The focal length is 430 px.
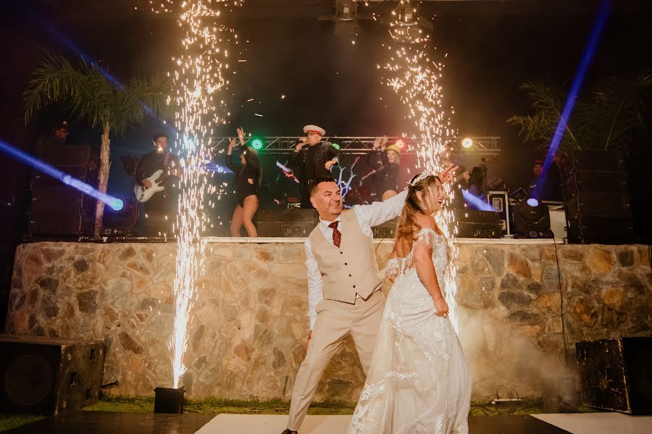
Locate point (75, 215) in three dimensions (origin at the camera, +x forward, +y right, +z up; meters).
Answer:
(5.09, -2.98, 0.02)

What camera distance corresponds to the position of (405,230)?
2.90 metres

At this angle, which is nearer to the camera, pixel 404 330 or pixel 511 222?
pixel 404 330

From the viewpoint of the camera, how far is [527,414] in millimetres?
4031

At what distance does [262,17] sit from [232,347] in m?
6.76

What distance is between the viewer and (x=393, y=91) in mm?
9977

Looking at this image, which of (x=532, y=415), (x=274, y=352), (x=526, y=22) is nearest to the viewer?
(x=532, y=415)

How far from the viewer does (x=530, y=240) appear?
4.73 meters

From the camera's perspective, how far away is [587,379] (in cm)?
406

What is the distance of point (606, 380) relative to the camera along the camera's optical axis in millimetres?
3838

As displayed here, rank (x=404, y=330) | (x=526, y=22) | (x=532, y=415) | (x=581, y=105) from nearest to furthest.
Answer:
1. (x=404, y=330)
2. (x=532, y=415)
3. (x=581, y=105)
4. (x=526, y=22)

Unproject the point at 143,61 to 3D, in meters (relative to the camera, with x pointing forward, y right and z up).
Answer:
(8.16, -3.48, 2.96)

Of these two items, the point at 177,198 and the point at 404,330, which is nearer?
the point at 404,330

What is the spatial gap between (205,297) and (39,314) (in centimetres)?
193

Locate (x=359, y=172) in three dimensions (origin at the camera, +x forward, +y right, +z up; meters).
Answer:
(11.39, 0.90, 1.20)

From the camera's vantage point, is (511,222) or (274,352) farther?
(511,222)

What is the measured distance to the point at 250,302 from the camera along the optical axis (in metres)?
4.68

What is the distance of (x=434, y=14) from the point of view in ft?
25.4

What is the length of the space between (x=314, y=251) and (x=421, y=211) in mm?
901

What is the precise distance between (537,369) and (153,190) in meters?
5.88

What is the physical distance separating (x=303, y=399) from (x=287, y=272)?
187 centimetres

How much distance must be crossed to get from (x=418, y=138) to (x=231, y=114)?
4735 millimetres

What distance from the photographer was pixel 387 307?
2.93 m
